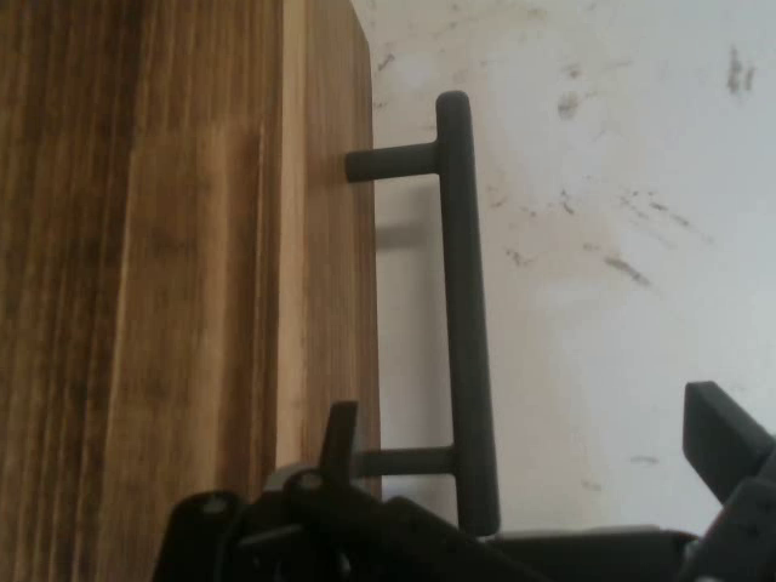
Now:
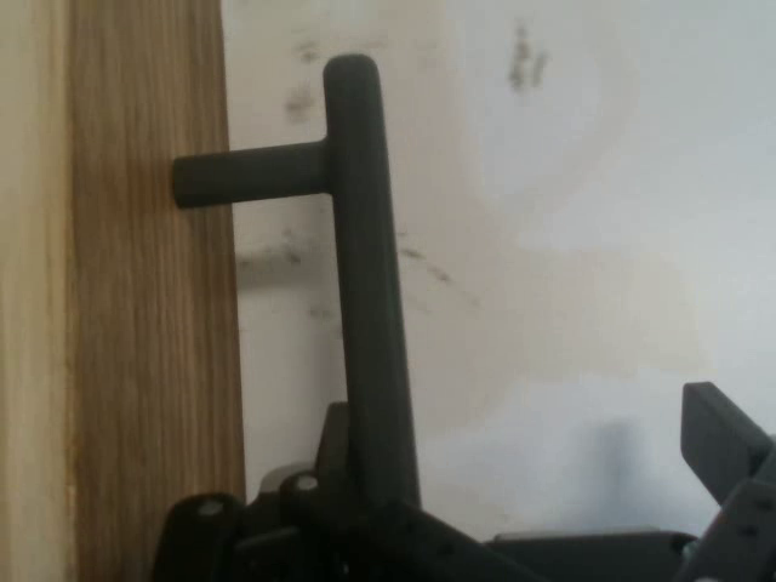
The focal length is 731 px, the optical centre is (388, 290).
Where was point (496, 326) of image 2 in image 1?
[726, 256]
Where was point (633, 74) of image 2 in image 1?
out of view
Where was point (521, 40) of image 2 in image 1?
[740, 56]
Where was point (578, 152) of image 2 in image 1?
out of view
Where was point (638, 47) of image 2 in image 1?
out of view
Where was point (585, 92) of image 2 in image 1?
out of view
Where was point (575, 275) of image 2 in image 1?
out of view
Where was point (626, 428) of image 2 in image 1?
out of view
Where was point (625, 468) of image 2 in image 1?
out of view
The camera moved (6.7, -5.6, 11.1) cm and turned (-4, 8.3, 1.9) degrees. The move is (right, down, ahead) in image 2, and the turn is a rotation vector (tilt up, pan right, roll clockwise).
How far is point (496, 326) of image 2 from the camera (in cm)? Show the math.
In image 1: (726, 256)
Lens distortion: small
Without the rotation = (726, 256) rotated by (4, -8.3, -1.9) degrees = (604, 199)
Disparity in y = 199 - 326 = -127 px
Pixels from centre = 199 - 290 = -91 px
Depth = (focal length * move down - pixels from centre * move ahead) / disparity = (731 * (-5.6) - (-91) * 11.1) / (-127) = (-4093.6 - (-1010.1)) / (-127) = -3083.5 / (-127) = 24.3 cm
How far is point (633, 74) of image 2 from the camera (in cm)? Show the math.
In image 1: out of view, so can't triangulate
Depth by eye: about 25.8 cm
